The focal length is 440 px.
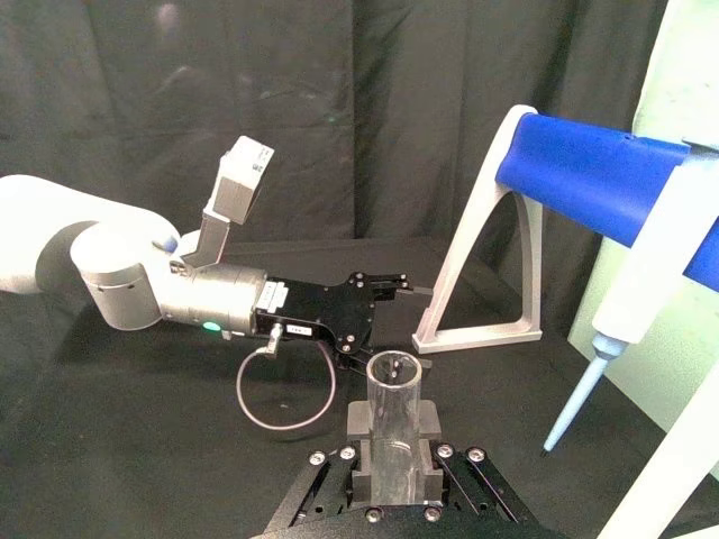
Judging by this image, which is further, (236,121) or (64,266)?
(236,121)

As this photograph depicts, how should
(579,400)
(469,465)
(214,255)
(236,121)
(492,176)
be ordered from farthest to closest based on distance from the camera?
(236,121), (492,176), (214,255), (579,400), (469,465)

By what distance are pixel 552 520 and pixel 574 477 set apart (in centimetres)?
5.4

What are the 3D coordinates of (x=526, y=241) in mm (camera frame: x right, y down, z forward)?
(193, -33, 508)

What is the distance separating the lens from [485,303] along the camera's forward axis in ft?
2.144

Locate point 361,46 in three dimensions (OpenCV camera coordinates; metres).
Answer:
(0.004, -0.363, 0.713)

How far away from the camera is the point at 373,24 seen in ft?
2.308

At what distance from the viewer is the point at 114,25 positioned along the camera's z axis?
643mm

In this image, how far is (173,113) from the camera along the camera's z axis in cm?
70.8

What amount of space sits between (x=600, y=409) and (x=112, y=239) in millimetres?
495

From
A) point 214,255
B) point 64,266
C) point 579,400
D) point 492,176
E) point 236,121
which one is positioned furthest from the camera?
point 236,121

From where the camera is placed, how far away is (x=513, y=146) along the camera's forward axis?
43.3cm

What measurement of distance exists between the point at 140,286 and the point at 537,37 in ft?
2.379

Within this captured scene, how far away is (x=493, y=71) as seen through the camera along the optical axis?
2.464 feet

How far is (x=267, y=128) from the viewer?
0.737 m

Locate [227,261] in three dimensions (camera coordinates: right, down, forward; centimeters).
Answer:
(-22.4, -1.6, 75.6)

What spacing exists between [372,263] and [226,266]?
411 millimetres

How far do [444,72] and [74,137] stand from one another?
2.021ft

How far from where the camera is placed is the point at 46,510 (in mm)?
329

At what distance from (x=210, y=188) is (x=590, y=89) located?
0.680m

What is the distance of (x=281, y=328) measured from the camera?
1.211 ft

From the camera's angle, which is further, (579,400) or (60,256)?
(60,256)

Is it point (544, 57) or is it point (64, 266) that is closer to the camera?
point (64, 266)
